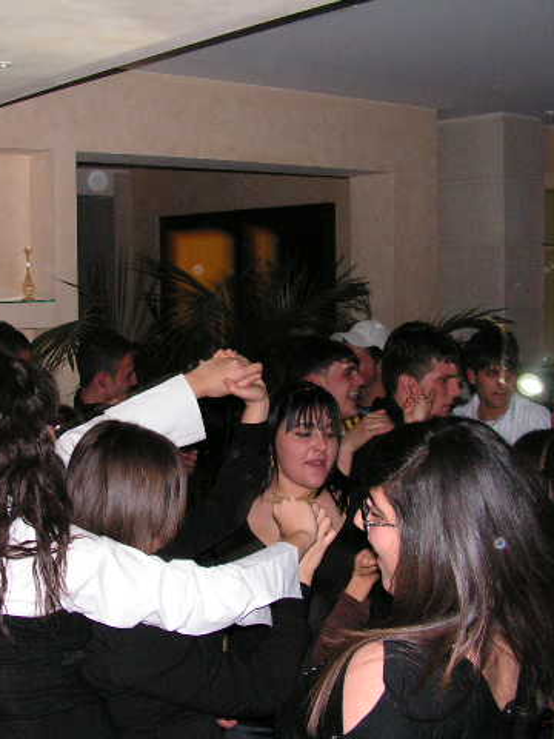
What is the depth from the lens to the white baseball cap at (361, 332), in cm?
365.0
